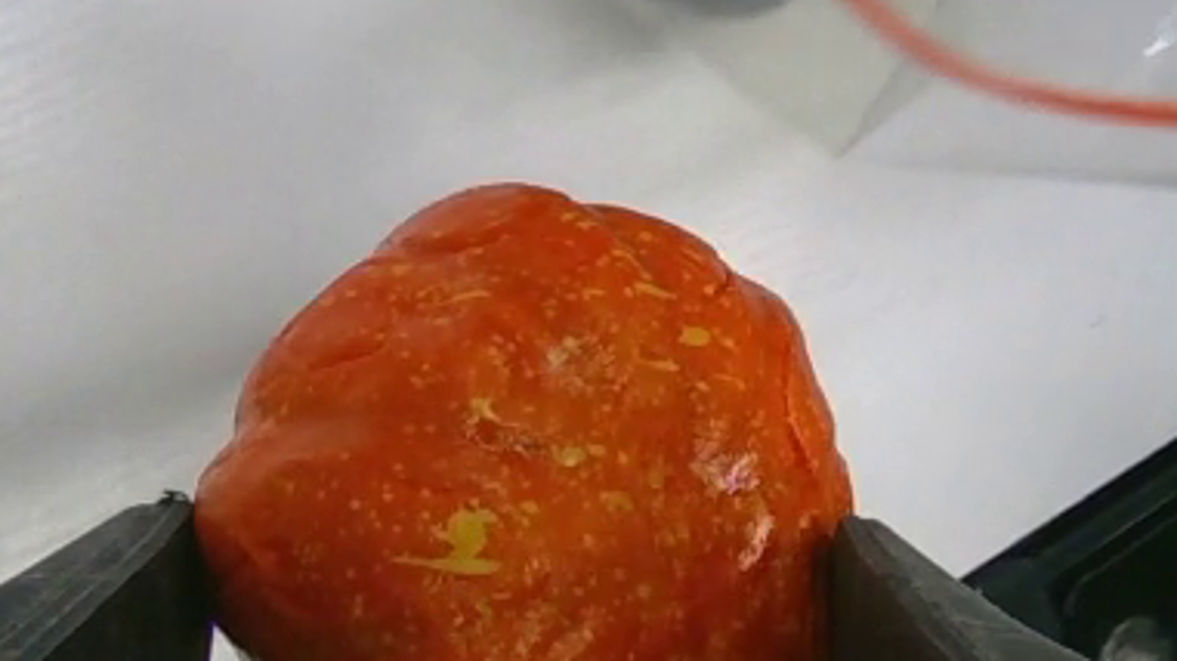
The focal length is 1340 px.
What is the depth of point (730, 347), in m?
0.138
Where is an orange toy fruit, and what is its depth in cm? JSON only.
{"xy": [523, 529], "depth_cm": 12.6}
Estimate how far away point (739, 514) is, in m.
0.132
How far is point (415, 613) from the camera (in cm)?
12.4
